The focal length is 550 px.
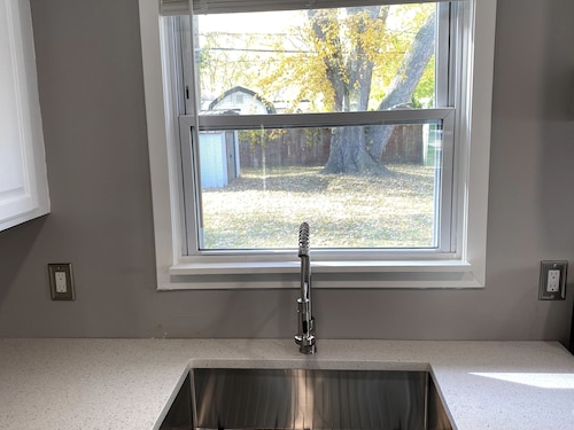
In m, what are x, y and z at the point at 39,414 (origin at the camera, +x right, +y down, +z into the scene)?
(-0.60, 0.49, 1.33)

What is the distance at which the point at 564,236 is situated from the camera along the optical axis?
1648 mm

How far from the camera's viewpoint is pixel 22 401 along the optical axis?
54.9 inches

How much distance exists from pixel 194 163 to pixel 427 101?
0.75 m

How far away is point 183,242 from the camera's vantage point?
1803 mm

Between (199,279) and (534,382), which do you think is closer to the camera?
(534,382)

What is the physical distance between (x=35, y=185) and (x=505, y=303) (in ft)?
4.79

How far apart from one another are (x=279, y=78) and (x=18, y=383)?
115cm

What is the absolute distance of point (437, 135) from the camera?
67.7 inches

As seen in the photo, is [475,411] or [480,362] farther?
[480,362]

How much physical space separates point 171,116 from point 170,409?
87 centimetres

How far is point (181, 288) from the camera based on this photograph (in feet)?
5.76

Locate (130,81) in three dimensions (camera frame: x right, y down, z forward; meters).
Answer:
(-0.47, -0.40, 1.67)

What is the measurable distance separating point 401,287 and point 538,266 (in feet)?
1.35

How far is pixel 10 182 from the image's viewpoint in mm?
1512

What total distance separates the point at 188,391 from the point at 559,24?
1476mm

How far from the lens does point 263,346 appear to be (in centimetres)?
171

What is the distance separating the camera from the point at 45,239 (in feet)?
5.80

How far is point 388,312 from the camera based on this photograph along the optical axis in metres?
1.73

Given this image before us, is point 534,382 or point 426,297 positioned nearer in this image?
point 534,382

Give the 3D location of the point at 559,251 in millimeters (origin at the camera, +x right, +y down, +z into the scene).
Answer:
(811, 110, 1656)
